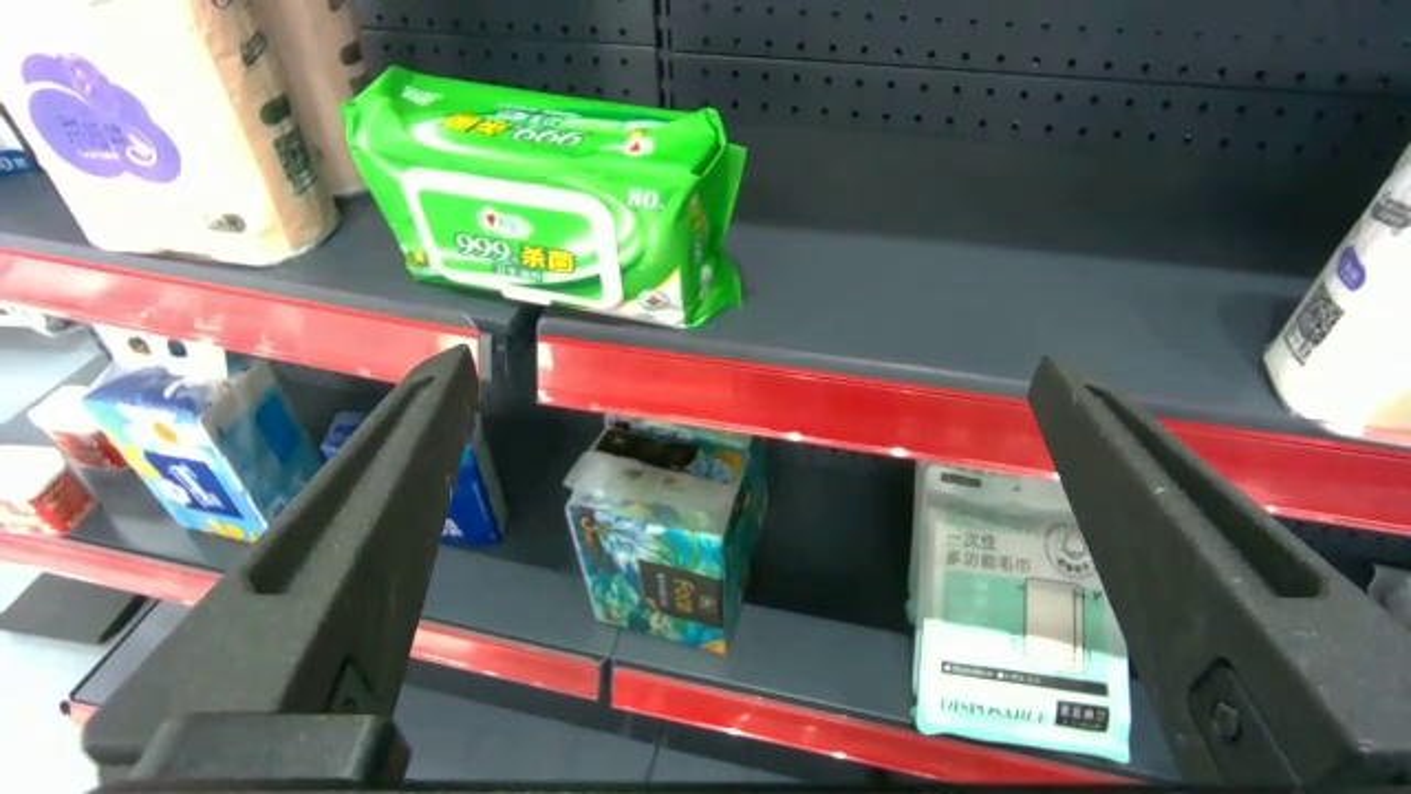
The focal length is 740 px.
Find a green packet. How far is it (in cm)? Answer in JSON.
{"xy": [556, 197], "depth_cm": 34.5}
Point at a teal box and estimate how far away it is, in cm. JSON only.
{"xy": [212, 442], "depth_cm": 70.6}
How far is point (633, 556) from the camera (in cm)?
59.9
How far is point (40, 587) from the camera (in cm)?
136.1
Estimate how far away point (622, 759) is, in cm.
84.8
